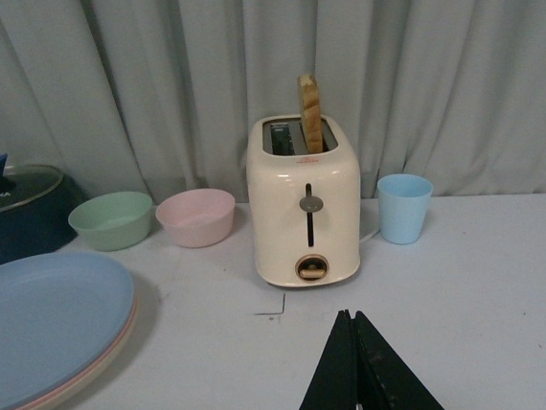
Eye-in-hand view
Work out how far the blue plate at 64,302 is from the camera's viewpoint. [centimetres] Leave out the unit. 45.6
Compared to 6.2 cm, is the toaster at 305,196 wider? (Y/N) Y
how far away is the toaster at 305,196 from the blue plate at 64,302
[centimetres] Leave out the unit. 31.9
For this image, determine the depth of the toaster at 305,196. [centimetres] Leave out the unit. 40.1
